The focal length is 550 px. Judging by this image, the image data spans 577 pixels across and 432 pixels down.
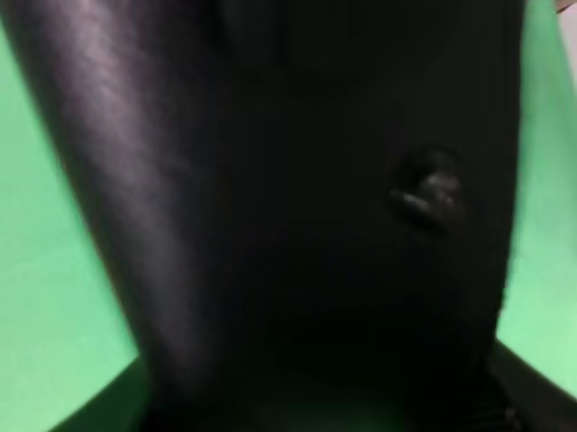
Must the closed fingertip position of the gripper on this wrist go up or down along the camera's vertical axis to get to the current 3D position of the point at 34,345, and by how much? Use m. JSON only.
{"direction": "down", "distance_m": 0.044}

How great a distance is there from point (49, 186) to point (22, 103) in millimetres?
54

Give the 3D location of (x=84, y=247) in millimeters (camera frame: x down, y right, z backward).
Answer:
(17, -124, -326)

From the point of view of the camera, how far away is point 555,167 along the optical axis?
0.30 metres

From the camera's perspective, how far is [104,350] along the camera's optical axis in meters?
0.32

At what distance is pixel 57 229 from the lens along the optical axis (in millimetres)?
329

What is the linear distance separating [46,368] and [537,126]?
31.2cm

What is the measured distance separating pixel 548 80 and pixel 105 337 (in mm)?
291

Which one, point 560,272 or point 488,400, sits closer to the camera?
point 488,400

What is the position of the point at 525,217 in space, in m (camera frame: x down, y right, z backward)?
(-0.001, 0.127, -0.302)

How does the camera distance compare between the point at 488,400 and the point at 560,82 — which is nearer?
the point at 488,400

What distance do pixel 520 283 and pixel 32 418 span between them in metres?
0.29

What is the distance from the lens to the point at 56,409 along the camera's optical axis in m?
0.32

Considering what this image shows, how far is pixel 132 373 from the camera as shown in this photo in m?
0.10

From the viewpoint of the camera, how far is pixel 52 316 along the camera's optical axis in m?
0.32

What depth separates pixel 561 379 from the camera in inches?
11.67

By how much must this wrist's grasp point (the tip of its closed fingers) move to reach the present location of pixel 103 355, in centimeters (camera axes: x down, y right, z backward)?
(4.8, -11.3, -19.5)

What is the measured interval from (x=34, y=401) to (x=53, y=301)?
59 mm

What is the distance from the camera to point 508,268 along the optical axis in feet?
0.99

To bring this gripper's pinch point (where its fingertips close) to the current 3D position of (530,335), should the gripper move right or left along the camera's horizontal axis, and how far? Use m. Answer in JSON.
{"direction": "right", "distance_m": 0.125}

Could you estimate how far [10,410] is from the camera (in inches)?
12.67

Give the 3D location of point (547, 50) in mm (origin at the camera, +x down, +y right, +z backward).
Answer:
(-94, 142, -308)

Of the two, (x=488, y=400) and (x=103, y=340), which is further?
(x=103, y=340)

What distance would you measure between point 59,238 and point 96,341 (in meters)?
0.07

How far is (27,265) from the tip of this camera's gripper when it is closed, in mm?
261
